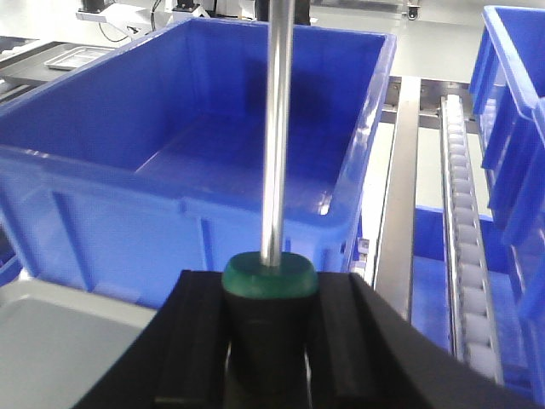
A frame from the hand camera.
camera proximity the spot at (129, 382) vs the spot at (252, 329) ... spot at (129, 382)
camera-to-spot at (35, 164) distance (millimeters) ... 332
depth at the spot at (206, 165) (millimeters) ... 657
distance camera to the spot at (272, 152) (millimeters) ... 109
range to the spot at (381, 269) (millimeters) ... 449
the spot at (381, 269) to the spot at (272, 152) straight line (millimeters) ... 372
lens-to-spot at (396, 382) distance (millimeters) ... 72
